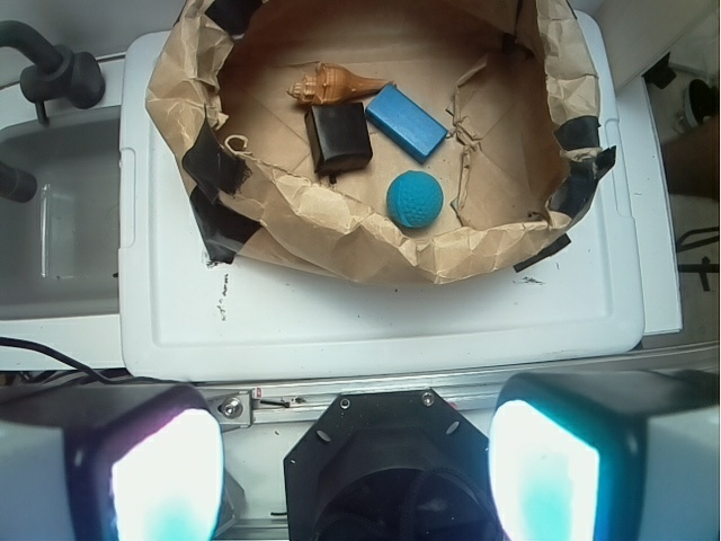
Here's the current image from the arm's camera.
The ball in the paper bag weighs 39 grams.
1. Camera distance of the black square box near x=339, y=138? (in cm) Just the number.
27.3
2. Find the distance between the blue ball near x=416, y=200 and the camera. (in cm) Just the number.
26.6
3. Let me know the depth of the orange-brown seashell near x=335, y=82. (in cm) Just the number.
27.6
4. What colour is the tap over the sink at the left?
Dark grey or black
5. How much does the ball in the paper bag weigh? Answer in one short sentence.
The ball weighs 39 grams.
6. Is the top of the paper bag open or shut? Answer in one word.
Open
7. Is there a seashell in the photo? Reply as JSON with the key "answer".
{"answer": "yes"}
